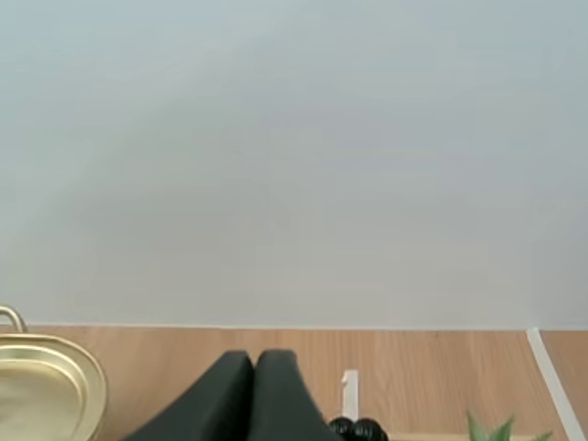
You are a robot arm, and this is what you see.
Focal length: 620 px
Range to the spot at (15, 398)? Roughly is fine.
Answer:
Around 16 inches.
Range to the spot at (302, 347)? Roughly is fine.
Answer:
Around 22 inches.
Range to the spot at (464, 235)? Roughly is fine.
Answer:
Around 20 inches.
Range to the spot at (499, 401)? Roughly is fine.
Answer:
Around 19 inches.
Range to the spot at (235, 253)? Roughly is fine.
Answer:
Around 22 inches.
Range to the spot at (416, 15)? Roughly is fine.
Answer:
Around 17 inches.
